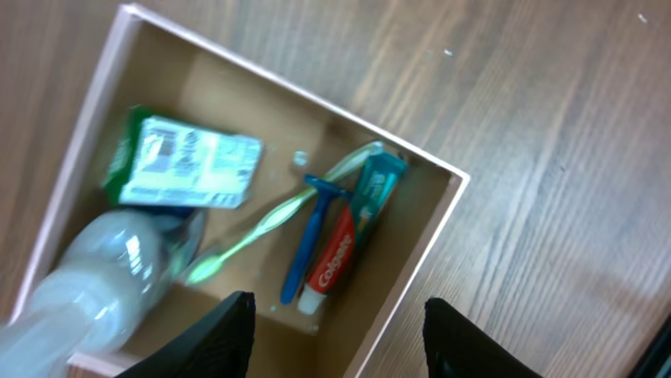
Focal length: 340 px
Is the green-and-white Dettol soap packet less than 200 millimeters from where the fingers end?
Yes
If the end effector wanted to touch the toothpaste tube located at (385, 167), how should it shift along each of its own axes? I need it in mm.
38 millimeters right, 30 millimeters down and 178 millimeters forward
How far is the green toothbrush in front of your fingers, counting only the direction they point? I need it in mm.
140 millimeters
